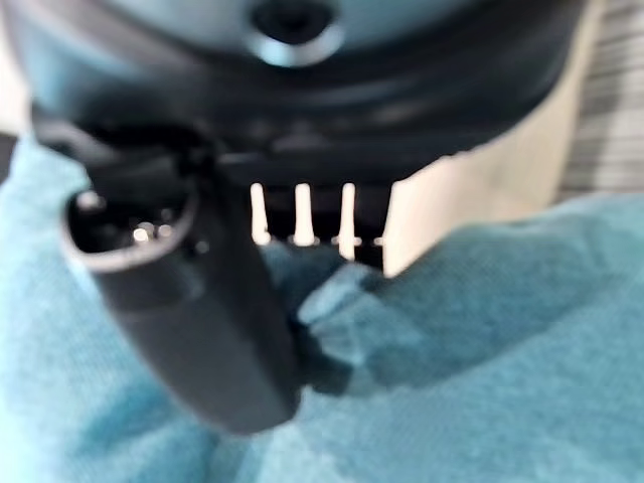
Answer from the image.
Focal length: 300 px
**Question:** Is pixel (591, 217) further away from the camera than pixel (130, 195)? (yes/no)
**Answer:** Yes

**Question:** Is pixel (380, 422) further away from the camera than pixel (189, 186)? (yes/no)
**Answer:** Yes

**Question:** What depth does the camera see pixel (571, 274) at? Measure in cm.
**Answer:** Around 9.9 cm

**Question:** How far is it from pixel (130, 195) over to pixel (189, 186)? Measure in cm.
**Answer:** Around 1.4 cm

